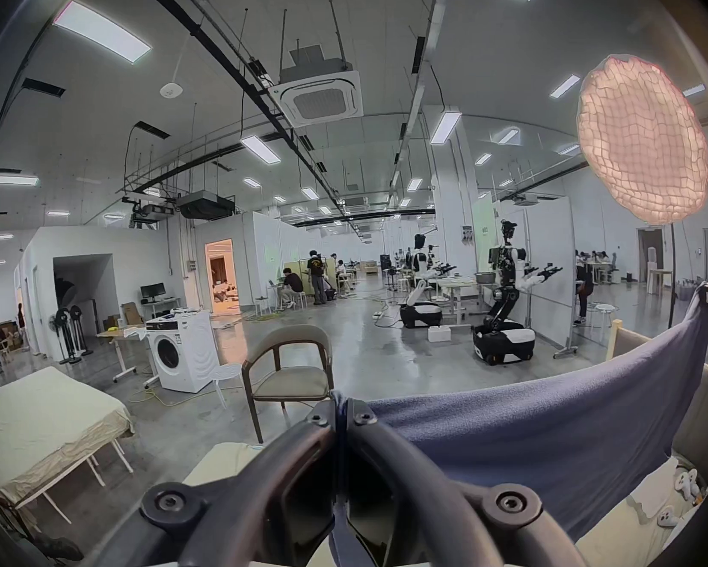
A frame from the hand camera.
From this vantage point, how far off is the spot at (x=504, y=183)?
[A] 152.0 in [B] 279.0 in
B
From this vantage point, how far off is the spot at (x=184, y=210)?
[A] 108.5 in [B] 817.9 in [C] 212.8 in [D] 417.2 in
C
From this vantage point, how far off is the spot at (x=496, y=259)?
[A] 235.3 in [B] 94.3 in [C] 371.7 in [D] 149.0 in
B
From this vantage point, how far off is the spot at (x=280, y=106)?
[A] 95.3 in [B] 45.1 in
A
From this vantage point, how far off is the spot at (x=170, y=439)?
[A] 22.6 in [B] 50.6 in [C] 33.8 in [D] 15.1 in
B
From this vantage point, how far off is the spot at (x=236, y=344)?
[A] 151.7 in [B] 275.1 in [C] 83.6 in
A
